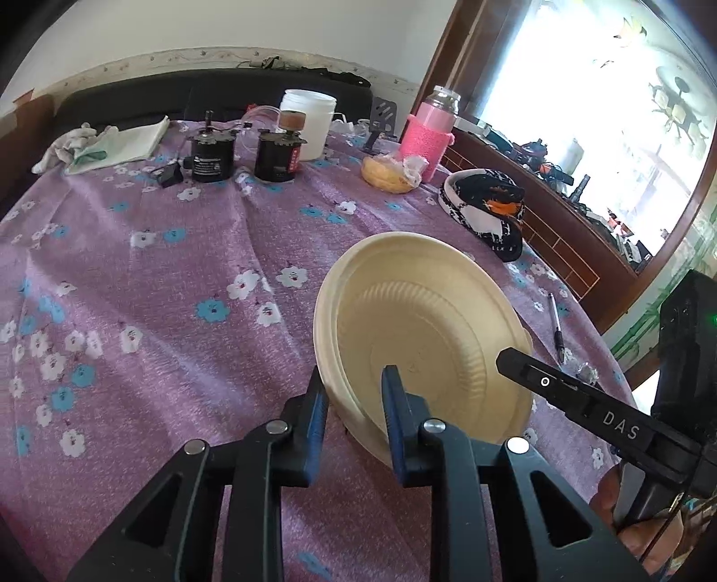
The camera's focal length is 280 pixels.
What's farther from the viewpoint: pixel (319, 222) or pixel (579, 235)?

Pixel (579, 235).

Please tell me the depth of pixel (350, 299) as seen from the camera. (in mm)

161 mm.

Roughly how much farther back than pixel (494, 485) is pixel (188, 427), in mm?

50 mm.

Pixel (522, 140) and pixel (344, 265): which is further from the camera?

Pixel (522, 140).

